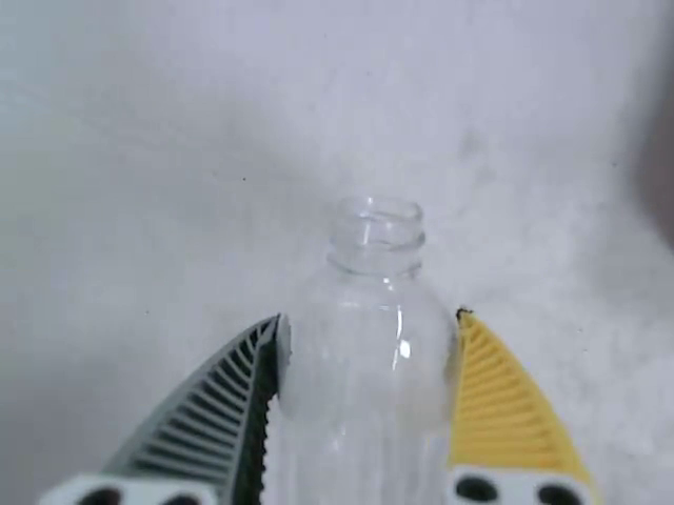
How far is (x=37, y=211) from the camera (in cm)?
17.2

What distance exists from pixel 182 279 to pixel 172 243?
14mm

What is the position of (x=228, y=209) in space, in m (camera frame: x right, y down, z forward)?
(-0.037, -0.015, 0.174)

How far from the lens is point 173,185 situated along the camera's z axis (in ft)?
0.568

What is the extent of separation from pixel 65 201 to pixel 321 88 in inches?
3.96

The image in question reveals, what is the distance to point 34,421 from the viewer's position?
179mm

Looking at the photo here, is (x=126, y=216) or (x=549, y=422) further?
(x=126, y=216)

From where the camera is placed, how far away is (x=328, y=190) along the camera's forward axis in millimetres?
174

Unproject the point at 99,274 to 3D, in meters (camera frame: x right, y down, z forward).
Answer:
(-0.085, 0.008, 0.176)

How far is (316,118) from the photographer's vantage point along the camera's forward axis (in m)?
0.171

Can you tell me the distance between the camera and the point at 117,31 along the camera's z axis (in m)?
0.167

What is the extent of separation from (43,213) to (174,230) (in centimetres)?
4.6

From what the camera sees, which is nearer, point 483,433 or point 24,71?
point 483,433

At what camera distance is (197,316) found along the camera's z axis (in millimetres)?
178

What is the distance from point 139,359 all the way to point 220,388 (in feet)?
0.311

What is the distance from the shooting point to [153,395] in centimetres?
18.2

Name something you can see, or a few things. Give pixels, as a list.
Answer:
- open-necked bottle (369, 363)

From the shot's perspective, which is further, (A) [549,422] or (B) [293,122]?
(B) [293,122]
